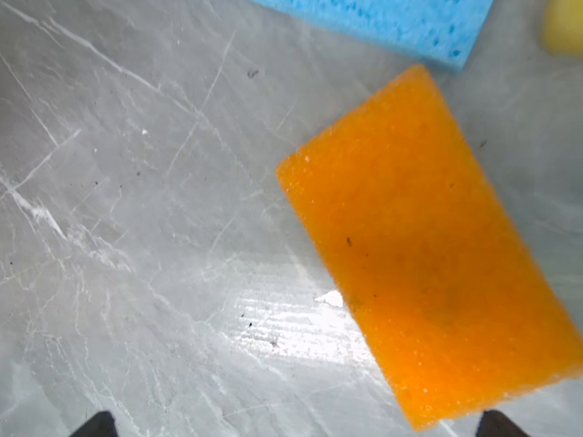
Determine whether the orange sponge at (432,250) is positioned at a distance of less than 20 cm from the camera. yes
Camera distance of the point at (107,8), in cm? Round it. 20
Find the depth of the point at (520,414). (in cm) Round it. 15
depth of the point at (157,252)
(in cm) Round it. 20
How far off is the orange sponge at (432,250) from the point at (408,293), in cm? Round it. 2
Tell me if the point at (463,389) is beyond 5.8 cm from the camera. yes
